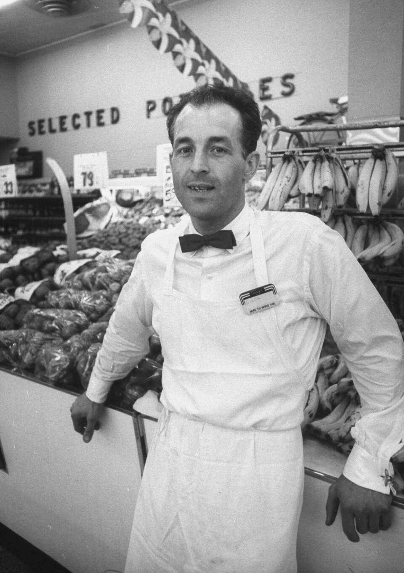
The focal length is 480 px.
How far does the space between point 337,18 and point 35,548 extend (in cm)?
721

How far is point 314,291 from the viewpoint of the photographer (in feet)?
4.20

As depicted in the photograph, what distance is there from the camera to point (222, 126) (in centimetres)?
130

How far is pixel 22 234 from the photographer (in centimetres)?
712

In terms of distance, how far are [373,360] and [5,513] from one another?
2254 millimetres

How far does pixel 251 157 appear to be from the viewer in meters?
1.39

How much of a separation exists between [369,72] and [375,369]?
2572 millimetres

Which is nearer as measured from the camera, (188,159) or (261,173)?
(188,159)

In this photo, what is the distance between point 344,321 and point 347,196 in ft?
4.28

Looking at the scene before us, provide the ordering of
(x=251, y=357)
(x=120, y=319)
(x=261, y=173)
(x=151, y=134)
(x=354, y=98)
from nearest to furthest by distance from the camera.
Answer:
1. (x=251, y=357)
2. (x=120, y=319)
3. (x=354, y=98)
4. (x=261, y=173)
5. (x=151, y=134)

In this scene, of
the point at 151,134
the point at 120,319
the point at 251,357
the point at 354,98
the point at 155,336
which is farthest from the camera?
the point at 151,134

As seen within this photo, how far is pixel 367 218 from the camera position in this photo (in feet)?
8.11

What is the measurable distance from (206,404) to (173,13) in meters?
4.26

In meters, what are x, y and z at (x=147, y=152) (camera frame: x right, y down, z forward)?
(-1.07, -2.63, 9.40)

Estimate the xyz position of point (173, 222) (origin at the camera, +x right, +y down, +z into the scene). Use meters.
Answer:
(-0.35, -0.79, 5.86)

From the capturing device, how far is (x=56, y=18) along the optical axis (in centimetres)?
878

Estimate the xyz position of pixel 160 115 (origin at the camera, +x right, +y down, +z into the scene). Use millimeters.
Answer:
(-787, -3277, 9188)

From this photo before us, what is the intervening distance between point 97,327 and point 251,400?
1401mm

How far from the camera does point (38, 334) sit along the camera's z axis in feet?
8.13

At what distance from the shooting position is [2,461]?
2.52 metres

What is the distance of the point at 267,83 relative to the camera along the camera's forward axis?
7703 millimetres

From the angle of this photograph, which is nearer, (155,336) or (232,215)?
(232,215)

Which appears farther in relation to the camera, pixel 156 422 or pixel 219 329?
pixel 156 422
